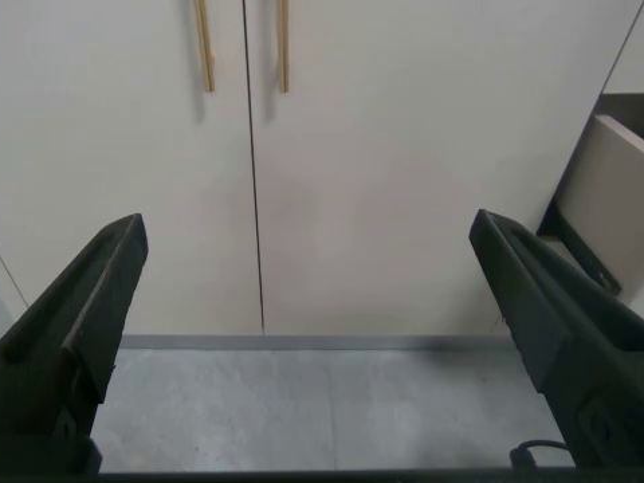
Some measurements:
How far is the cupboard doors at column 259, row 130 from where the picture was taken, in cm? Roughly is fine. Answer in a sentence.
The estimated depth of the cupboard doors at column 259, row 130 from the camera is 53 centimetres.

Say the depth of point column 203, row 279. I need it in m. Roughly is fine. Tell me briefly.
The depth of point column 203, row 279 is 0.68 metres.

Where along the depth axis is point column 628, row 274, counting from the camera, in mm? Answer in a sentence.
Along the camera's viewing axis, point column 628, row 274 is 503 millimetres out.

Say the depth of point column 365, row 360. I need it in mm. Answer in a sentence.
The z-distance from the camera to point column 365, row 360 is 872 millimetres.

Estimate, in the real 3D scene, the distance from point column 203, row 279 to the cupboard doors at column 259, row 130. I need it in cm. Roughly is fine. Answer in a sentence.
The real-world distance between point column 203, row 279 and the cupboard doors at column 259, row 130 is approximately 27 centimetres.

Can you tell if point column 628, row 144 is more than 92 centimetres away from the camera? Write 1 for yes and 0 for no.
0

